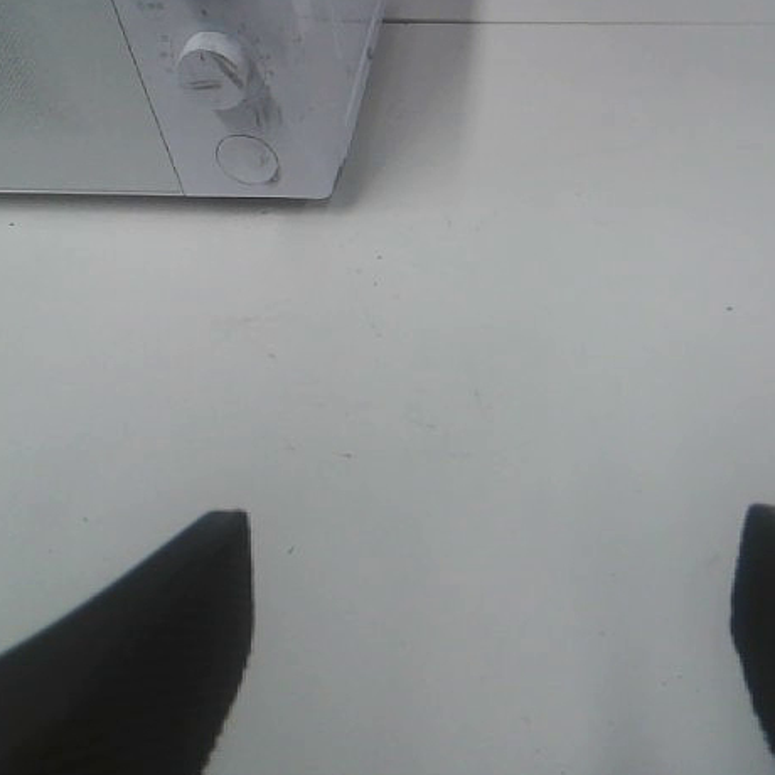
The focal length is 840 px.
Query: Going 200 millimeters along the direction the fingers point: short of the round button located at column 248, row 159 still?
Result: yep
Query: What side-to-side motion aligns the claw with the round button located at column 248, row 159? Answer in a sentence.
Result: The sideways correction needed to align the end effector with the round button located at column 248, row 159 is 5.4 inches to the left.
